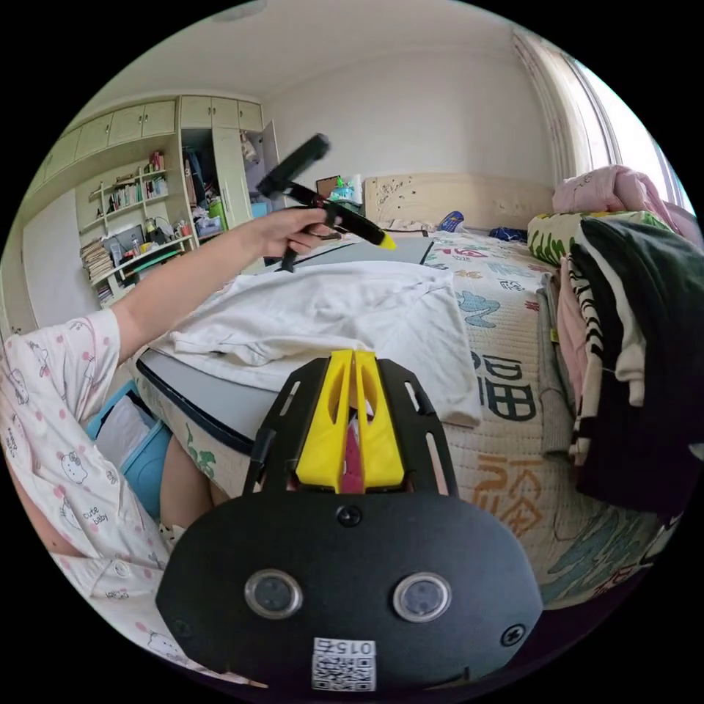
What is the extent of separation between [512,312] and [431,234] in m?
1.937

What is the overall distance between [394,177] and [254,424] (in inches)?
126.84

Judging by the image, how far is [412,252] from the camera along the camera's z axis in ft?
2.849

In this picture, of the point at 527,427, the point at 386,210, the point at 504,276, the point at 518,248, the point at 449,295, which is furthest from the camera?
the point at 386,210

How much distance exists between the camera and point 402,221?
2.272 m

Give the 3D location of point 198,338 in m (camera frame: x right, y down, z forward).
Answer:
(-0.309, -0.034, 0.350)

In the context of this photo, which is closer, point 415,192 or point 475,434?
point 475,434

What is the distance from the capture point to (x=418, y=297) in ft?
1.351

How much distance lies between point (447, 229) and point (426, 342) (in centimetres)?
260.5

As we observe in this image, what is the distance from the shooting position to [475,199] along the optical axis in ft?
6.107

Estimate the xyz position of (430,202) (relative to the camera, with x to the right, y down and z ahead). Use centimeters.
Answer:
(103.4, -197.0, 213.1)

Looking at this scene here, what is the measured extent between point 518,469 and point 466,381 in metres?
0.122

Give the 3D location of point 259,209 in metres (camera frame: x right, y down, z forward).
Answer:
(-1.610, -2.570, 2.911)

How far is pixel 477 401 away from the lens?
20.6 cm

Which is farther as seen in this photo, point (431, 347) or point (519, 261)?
point (519, 261)

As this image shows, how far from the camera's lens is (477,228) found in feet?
6.610

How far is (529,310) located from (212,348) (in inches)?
25.63

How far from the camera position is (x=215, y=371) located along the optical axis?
0.924 ft

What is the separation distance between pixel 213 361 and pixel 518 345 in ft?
1.665

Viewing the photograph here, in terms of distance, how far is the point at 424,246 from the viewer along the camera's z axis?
1050mm

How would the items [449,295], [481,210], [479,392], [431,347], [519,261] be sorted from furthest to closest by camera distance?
[481,210] → [519,261] → [449,295] → [431,347] → [479,392]

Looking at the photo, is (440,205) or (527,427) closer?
(527,427)

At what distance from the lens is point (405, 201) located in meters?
2.254
